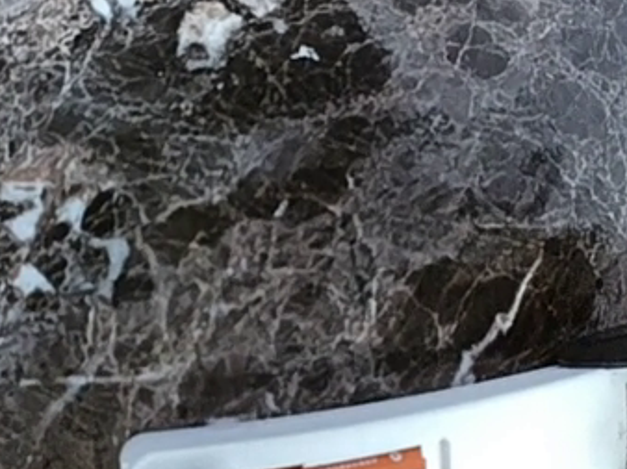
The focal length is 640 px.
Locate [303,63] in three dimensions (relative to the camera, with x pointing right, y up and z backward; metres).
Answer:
(-0.002, 0.038, -0.137)

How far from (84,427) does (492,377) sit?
95 millimetres

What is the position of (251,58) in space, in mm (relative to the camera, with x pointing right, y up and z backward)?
(-13, 38, -133)

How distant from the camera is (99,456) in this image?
0.380 feet

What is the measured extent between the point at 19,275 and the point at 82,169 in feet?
0.08

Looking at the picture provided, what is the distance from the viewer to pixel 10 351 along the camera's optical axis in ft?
0.36

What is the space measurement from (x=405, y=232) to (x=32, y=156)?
3.23 inches

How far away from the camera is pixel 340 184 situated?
138 millimetres

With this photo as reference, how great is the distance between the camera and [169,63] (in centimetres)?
12.6

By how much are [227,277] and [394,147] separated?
0.05 meters

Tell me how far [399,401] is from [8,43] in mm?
107

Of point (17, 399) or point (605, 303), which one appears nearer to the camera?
point (17, 399)

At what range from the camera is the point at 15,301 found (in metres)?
0.11

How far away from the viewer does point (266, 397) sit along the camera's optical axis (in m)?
0.13

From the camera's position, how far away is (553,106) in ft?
0.54

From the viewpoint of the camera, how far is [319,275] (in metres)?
0.14

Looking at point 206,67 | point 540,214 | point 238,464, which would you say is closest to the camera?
point 238,464

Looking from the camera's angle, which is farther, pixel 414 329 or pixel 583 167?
pixel 583 167

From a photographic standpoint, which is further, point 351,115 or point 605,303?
point 605,303

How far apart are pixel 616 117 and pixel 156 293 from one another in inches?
5.50

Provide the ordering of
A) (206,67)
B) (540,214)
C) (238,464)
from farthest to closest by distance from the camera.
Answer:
1. (540,214)
2. (206,67)
3. (238,464)

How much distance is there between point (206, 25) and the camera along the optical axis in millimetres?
130

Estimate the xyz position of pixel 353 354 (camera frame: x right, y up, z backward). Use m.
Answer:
(0.009, -0.026, -0.137)
